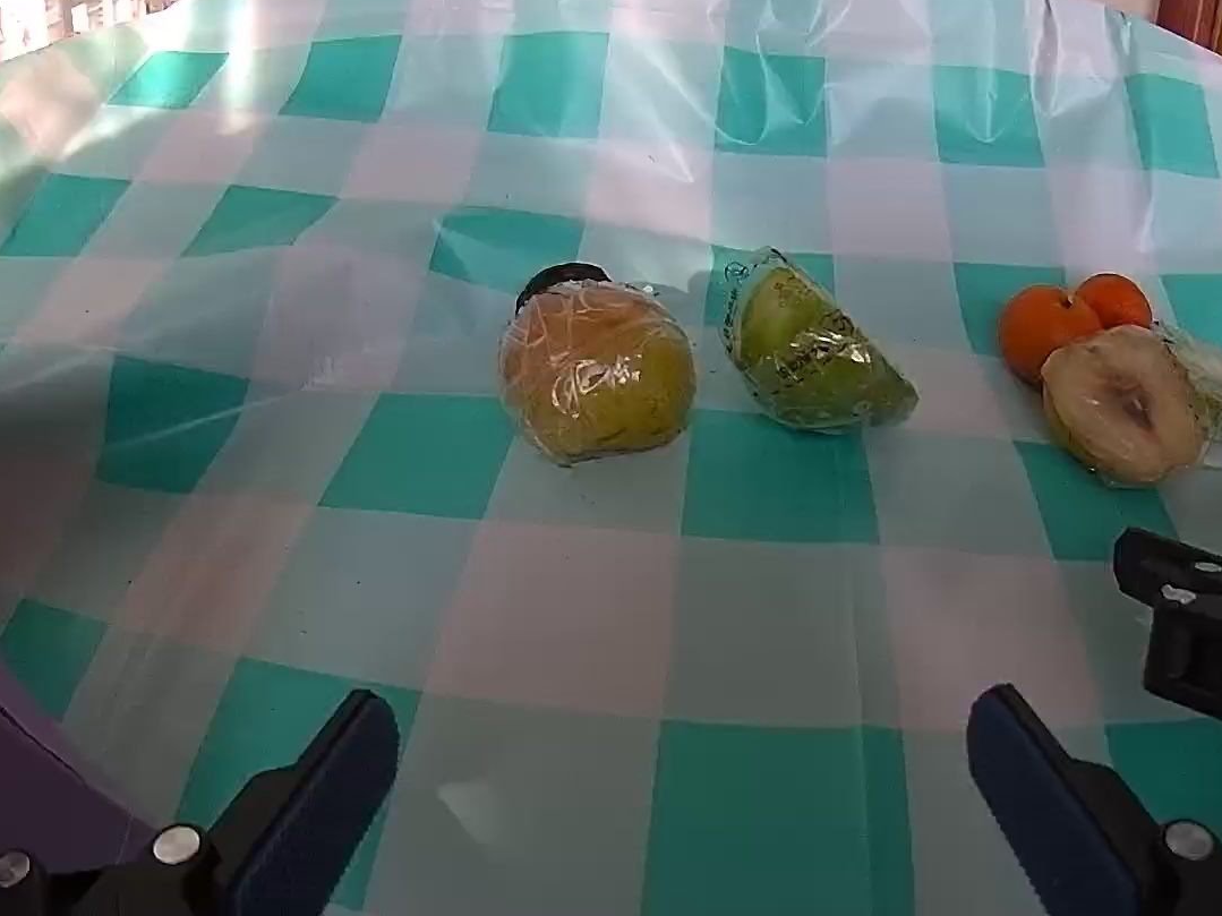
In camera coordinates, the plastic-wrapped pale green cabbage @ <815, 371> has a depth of 19.1 centimetres.
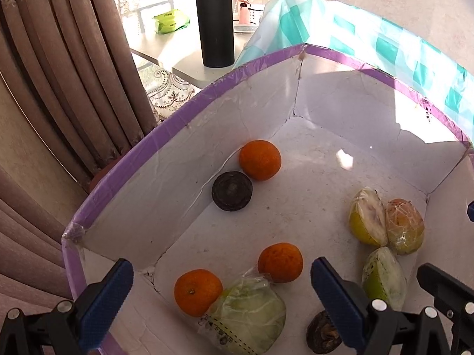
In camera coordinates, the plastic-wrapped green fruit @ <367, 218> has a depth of 16.6 centimetres.
